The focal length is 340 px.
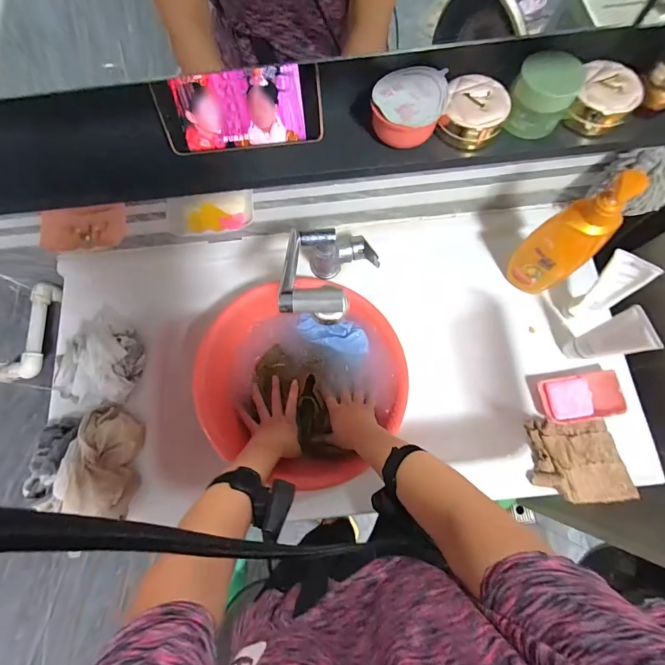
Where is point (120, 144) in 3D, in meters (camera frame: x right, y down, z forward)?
(-0.362, -0.322, 0.584)

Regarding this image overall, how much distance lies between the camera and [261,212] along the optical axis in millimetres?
619

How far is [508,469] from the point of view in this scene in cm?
57.8

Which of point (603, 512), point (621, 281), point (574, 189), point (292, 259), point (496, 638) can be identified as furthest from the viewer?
point (603, 512)

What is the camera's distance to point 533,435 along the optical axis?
564mm

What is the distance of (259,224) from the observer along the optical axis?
2.057 ft

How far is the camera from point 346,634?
33.8 cm

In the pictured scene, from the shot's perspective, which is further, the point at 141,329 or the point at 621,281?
the point at 141,329

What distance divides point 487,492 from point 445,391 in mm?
221

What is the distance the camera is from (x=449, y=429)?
0.726 m

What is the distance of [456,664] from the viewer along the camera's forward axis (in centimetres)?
23.2

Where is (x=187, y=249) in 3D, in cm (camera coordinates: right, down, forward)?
(-29.9, -17.2, 70.7)

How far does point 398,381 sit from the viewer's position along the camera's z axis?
2.101ft

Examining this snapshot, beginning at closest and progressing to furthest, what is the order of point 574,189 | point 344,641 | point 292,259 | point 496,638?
point 496,638 < point 344,641 < point 292,259 < point 574,189

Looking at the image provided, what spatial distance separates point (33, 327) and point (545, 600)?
95.6 cm

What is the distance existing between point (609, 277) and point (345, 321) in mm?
434

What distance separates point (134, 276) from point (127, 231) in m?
0.172

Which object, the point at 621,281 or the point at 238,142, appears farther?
the point at 621,281

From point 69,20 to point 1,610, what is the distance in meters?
1.629

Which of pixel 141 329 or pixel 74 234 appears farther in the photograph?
pixel 141 329

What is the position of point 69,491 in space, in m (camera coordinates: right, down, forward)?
(-0.393, 0.237, 0.511)

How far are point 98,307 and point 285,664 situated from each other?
0.671m

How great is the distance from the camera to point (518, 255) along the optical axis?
1.923 feet
